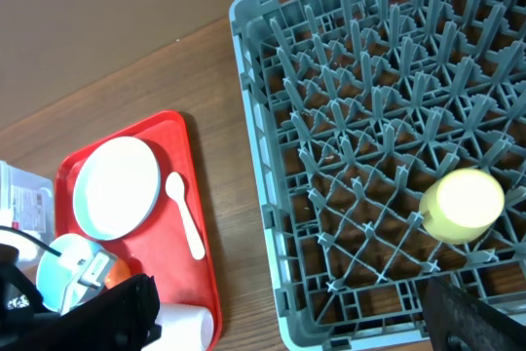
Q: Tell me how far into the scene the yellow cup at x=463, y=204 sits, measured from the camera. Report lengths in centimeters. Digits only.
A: 29.3
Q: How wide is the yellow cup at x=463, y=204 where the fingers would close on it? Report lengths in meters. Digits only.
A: 0.086
